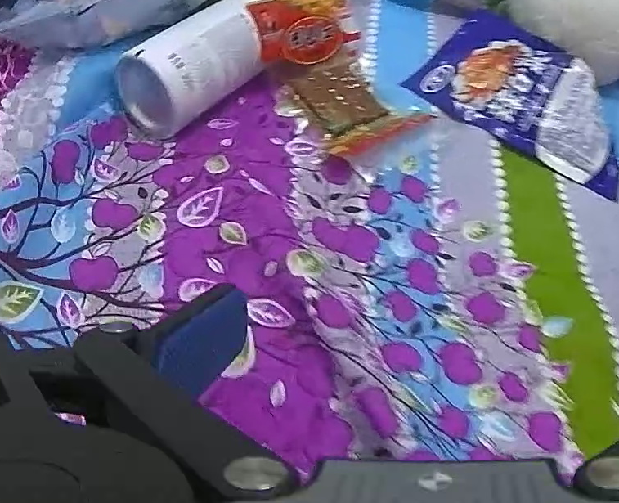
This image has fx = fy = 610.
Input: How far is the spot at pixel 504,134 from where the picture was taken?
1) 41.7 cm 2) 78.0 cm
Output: 1) 41.7 cm
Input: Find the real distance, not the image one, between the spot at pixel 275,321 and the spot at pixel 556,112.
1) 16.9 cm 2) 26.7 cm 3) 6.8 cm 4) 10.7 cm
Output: 2) 26.7 cm
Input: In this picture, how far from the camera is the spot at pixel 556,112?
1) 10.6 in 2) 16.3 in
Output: 2) 16.3 in
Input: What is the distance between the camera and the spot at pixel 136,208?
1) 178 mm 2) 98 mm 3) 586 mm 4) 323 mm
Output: 4) 323 mm
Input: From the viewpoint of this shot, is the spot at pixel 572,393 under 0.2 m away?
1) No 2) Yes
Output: 1) No
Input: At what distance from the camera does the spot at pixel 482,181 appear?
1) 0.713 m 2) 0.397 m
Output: 2) 0.397 m
